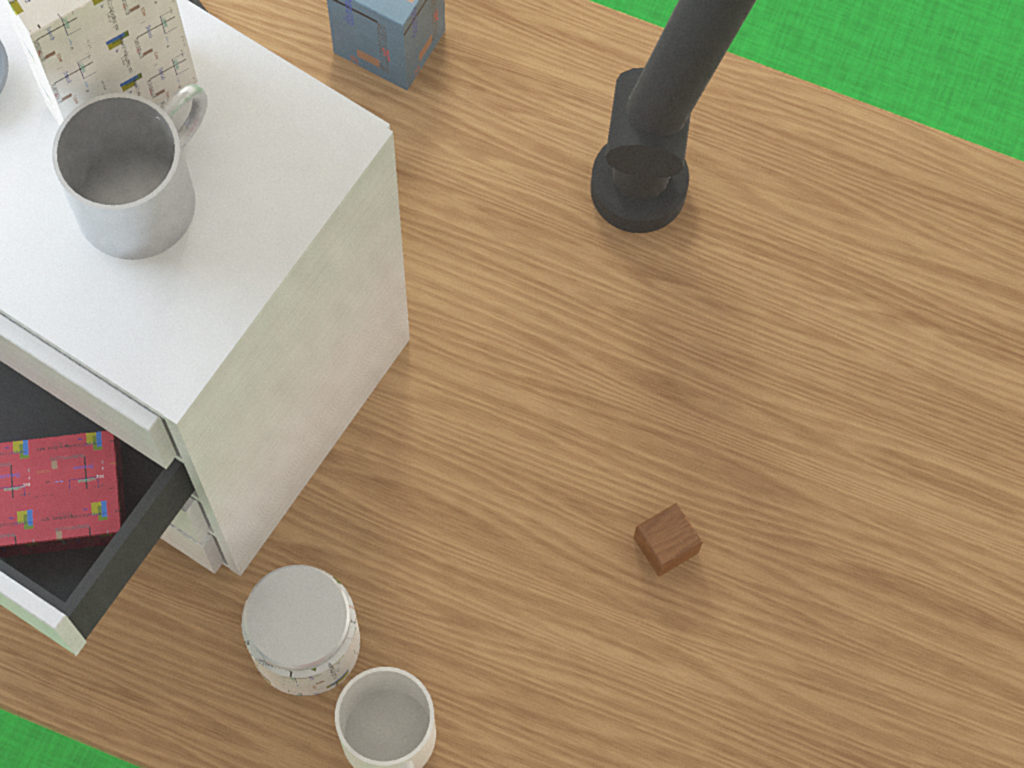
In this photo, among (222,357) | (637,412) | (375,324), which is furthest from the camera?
(637,412)

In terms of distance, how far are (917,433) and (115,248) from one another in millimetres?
742

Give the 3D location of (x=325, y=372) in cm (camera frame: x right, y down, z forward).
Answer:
(-14.1, -0.9, 170.9)

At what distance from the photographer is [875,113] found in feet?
6.478

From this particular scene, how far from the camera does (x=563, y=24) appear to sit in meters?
1.997

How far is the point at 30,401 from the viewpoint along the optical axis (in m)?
1.653

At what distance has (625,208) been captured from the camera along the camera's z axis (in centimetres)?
190.4

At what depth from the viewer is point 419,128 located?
1963mm

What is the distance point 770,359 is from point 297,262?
557 millimetres

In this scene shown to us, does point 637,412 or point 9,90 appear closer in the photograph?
point 9,90

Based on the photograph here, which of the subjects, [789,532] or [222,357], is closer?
[222,357]

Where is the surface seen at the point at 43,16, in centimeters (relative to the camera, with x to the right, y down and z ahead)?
(-28.0, -22.0, 134.6)

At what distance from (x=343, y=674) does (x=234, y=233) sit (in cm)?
45.0

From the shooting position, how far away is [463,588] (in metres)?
1.834

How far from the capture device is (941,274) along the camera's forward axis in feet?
6.325

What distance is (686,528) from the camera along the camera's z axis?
1.813m

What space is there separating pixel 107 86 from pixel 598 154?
1.901 ft

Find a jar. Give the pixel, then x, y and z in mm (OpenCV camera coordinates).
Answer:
[301,630], at (-160, 188, 1717)
